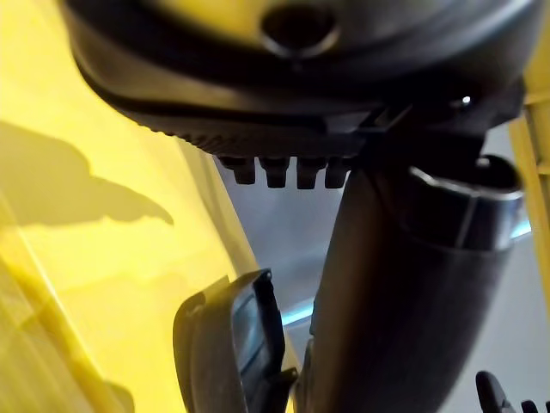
Query: Roughly how far is pixel (29,195) from pixel (153,380) in the actual scene? [inches] Answer in a sentence.
Result: That's roughly 5.0 in.
Query: Roughly how far is pixel (206,92) from pixel (41,126) in the actual scene? [inches] Answer in a sentence.
Result: That's roughly 6.7 in.
Query: Roughly how far is pixel (204,249) from pixel (45,148) in the actual scene? [inches] Answer in a sentence.
Result: That's roughly 7.9 in.
